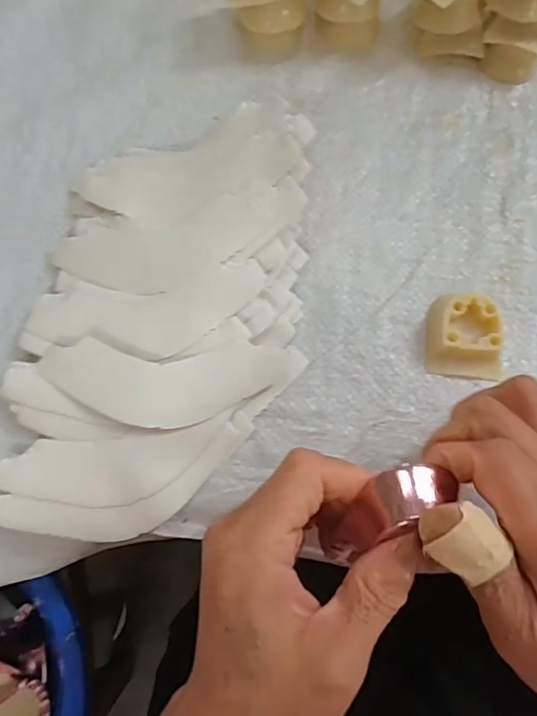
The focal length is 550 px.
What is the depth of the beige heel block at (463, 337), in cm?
28.0
